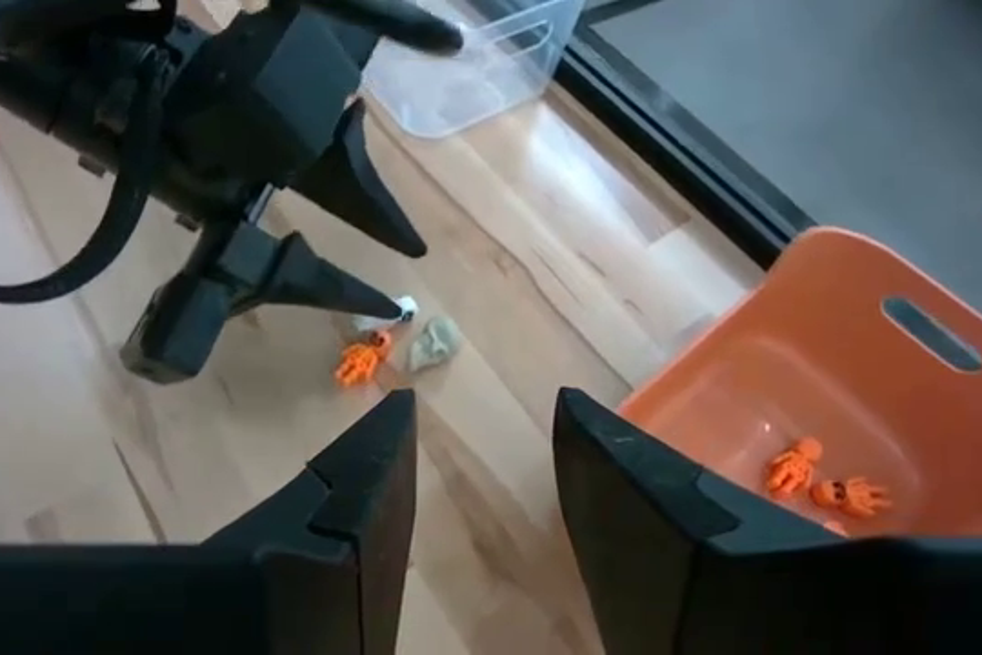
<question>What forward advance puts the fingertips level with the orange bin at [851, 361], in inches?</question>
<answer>7.3 in</answer>
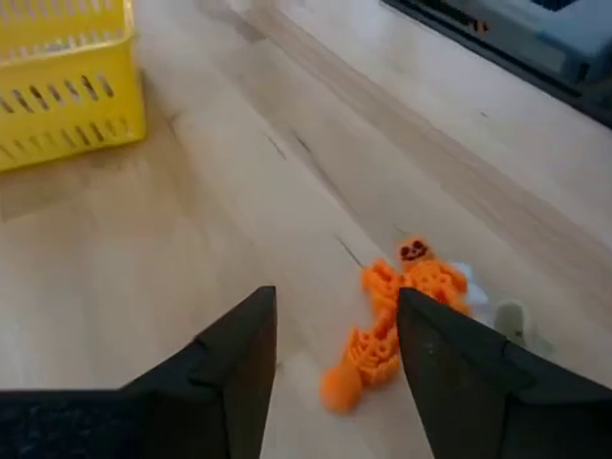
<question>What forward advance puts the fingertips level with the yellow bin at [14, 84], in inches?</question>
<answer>3.2 in</answer>
